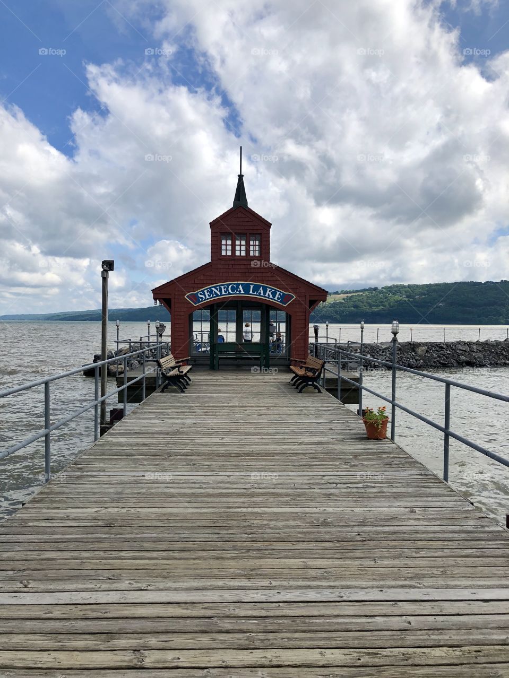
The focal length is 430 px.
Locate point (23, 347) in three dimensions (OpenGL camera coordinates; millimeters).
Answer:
(-30245, -1072, -56637)

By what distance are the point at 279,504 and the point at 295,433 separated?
9.03 feet

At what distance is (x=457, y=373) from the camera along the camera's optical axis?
1219 inches

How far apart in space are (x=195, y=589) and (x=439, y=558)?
1.79m

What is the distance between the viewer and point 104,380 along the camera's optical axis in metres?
14.5

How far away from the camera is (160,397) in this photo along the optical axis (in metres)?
9.97

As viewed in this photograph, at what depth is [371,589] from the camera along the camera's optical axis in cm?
281

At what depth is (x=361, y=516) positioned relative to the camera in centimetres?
392

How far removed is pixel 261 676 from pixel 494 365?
126 feet

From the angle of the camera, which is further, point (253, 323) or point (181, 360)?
point (253, 323)

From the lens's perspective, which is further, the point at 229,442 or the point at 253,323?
the point at 253,323

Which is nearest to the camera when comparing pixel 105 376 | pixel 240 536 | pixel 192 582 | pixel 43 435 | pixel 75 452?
pixel 192 582

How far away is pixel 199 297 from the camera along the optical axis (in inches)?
573

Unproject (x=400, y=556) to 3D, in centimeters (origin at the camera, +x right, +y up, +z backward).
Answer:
(109, -162, -323)

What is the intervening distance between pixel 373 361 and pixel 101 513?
16.5 feet

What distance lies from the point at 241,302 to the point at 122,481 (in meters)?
11.2

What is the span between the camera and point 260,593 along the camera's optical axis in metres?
2.76

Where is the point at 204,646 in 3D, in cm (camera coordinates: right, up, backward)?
(-27, -164, -231)

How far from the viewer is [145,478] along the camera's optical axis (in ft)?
15.9

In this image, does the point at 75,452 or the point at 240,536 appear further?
the point at 75,452

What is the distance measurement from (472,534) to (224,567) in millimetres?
2074

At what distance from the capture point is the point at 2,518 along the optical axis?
780cm

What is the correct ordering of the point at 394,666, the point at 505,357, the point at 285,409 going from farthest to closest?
1. the point at 505,357
2. the point at 285,409
3. the point at 394,666
